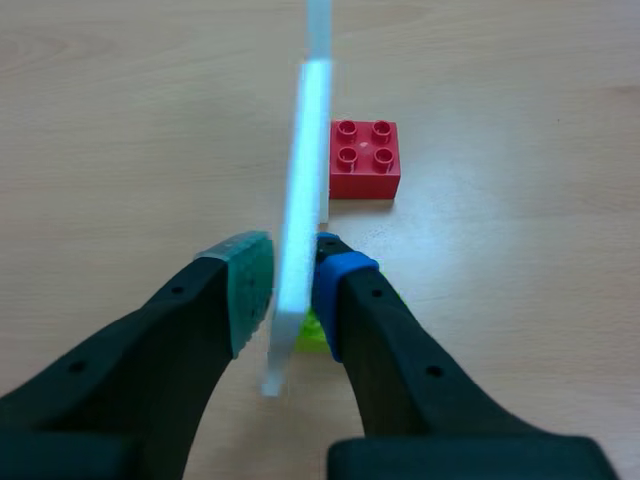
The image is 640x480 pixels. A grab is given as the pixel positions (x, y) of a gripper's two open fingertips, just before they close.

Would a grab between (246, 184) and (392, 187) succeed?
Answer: Yes

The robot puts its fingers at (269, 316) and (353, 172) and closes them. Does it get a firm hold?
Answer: No

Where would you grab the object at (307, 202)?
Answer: [[270, 195], [366, 194]]

